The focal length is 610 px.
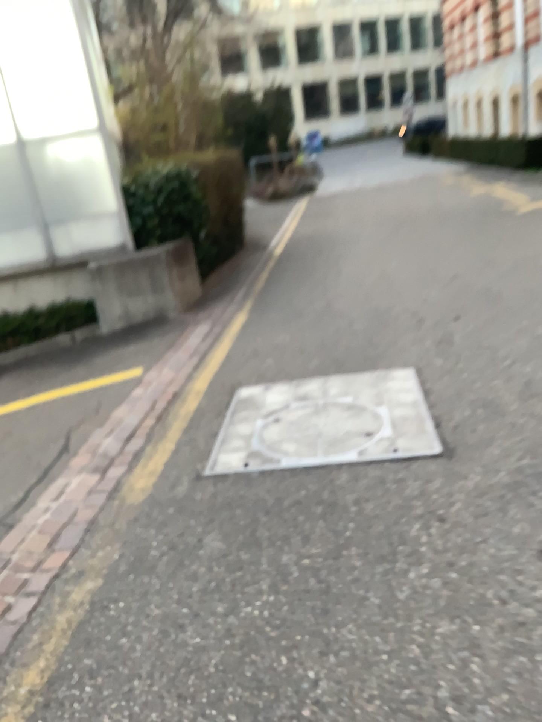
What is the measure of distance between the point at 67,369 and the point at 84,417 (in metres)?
1.28

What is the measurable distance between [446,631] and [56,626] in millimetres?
1254

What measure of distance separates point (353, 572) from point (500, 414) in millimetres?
1282

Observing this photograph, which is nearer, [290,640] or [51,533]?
[290,640]

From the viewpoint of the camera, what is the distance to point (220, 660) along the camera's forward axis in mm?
1776

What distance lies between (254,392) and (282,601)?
1.81 m

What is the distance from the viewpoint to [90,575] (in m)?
2.26

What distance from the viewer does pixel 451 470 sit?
8.25 feet

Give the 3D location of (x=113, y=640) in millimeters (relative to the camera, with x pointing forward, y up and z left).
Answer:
(1927, -908, 495)

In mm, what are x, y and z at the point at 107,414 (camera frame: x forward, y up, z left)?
(3662, -370, 975)

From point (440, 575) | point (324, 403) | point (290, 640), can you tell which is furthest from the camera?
point (324, 403)

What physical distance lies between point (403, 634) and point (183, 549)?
2.96 ft

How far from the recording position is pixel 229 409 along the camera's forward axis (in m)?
3.49

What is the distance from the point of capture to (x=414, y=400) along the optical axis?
3203 millimetres

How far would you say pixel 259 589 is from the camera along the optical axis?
2025 mm

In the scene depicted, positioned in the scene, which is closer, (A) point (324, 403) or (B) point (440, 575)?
(B) point (440, 575)

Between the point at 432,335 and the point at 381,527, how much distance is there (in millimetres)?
2210

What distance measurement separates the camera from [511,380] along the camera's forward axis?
3.25 metres

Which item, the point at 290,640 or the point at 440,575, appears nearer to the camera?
the point at 290,640

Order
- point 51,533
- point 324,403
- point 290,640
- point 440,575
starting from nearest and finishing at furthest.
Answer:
point 290,640, point 440,575, point 51,533, point 324,403

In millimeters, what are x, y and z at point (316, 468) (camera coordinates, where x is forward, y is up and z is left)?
(2717, -513, -207)

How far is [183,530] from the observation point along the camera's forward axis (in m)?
2.42

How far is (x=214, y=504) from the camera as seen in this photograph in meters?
2.57
